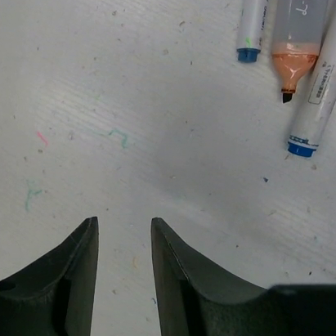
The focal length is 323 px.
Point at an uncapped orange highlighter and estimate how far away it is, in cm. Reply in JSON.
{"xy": [300, 26], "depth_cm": 16.2}
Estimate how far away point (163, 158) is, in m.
0.214
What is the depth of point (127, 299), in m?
0.248
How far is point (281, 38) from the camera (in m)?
0.167
